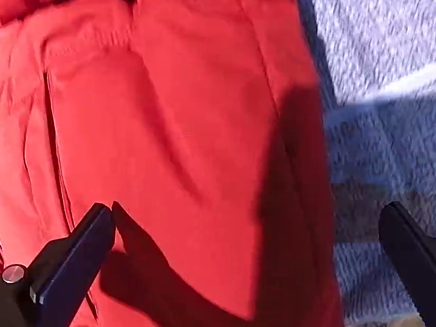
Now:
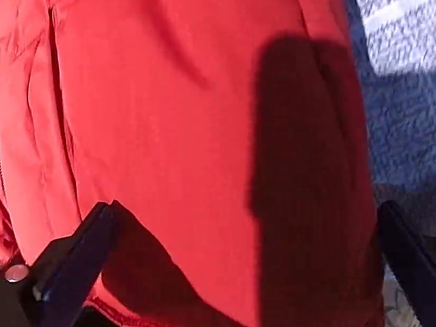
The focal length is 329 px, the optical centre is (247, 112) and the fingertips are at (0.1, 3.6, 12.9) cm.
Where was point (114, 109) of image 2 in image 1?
[112, 189]
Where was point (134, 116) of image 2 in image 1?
[131, 200]
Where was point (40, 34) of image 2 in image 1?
[34, 92]
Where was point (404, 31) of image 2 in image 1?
[375, 122]
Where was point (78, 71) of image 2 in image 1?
[74, 141]
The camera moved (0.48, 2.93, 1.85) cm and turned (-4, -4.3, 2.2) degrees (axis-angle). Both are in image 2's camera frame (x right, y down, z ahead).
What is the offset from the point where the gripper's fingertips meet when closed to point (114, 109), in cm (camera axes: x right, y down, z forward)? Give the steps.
Match in image 1: (112, 189)
Lens distortion: too large to triangulate
Depth by eye ~ 12.6 cm
Right of the camera ~ -5.4 cm
Down from the camera ~ -0.1 cm
From the fingertips = (right, down, depth) - fingertips = (-5.4, -0.1, 12.6) - (0.1, 3.6, 12.9) = (-5.5, -3.7, -0.3) cm
Between the fingers? no
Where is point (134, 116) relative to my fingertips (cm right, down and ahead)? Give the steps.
Match in image 1: (131, 200)
Lens distortion: too large to triangulate
Depth by eye ~ 12.0 cm
Right of the camera ~ -4.3 cm
Down from the camera ~ 0.1 cm
From the fingertips = (right, down, depth) - fingertips = (-4.3, 0.1, 12.0) - (0.1, 3.6, 12.9) = (-4.4, -3.5, -0.9) cm
Between the fingers? no
